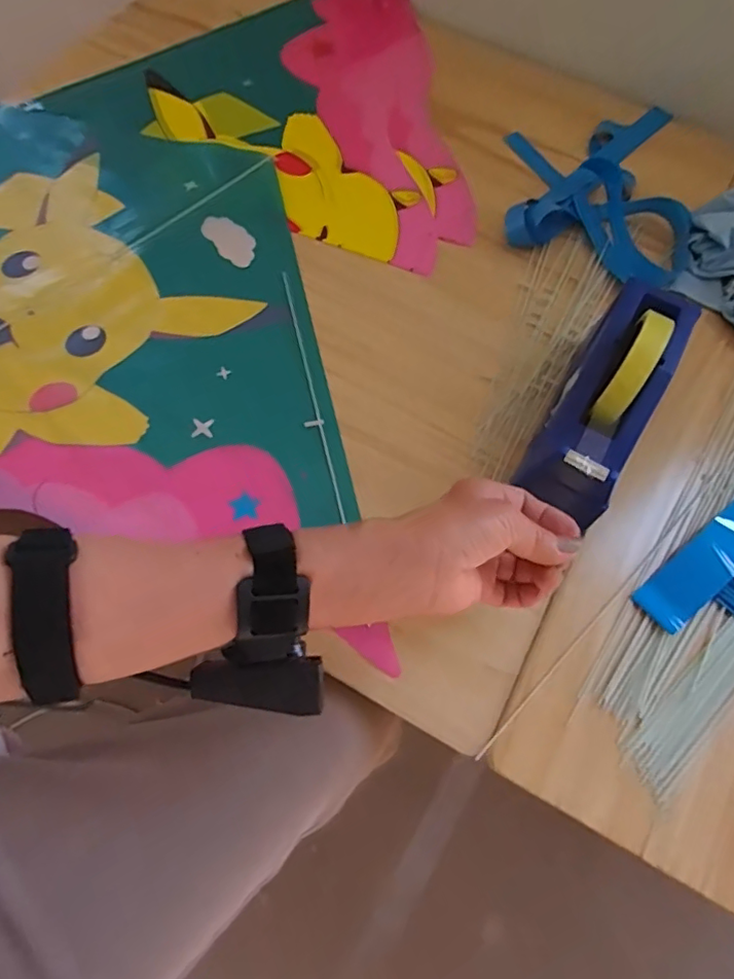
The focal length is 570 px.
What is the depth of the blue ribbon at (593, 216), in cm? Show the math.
Edges: (504, 222), (691, 222)
True span ≈ 20.9 cm
Apparent span = 691 - 504 = 187 px
Depth = focal length · true span / apparent span = 570 · 20.9 / 187 = 63.7 cm
